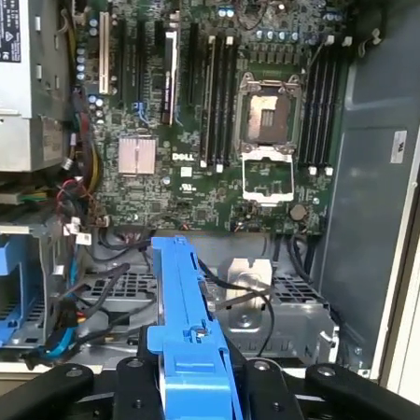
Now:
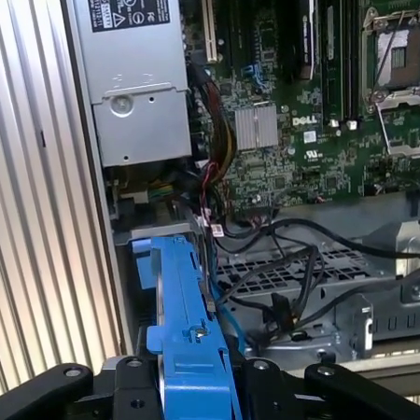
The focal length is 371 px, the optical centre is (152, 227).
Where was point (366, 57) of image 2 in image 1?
[240, 112]
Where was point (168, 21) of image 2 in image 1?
[19, 61]
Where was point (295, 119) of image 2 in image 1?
[174, 155]
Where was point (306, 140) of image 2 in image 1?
[182, 174]
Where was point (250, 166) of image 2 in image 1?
[131, 188]
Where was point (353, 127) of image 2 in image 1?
[219, 170]
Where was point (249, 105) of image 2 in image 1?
[135, 136]
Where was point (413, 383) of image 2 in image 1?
hidden
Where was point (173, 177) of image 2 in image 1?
[46, 186]
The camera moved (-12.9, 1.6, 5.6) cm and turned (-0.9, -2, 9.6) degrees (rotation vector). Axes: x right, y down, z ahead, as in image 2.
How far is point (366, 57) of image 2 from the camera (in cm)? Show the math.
Same point in image 1: (240, 112)
Lens distortion: small
With the camera's turn undone = (240, 112) rotated by (0.9, 2, -9.6) degrees = (233, 90)
Shift in x = 233 - 366 = -133 px
Pixels from centre = 233 - 152 = 81 px
Depth = (focal length * move right - pixels from centre * move ahead) / shift = (371 * (-12.9) - 81 * 5.6) / (-133) = (-4785.9 - 453.6) / (-133) = -5239.5 / (-133) = 39.4 cm
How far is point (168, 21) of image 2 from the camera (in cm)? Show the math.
Same point in image 1: (19, 61)
Lens distortion: small
With the camera's turn undone = (19, 61) rotated by (0.9, 2, -9.6) degrees = (7, 80)
Shift in x = 7 - 168 = -161 px
Pixels from centre = 7 - 152 = -145 px
Depth = (focal length * move right - pixels from centre * move ahead) / shift = (371 * (-12.9) - (-145) * 5.6) / (-161) = (-4785.9 - (-812)) / (-161) = -3973.9 / (-161) = 24.7 cm
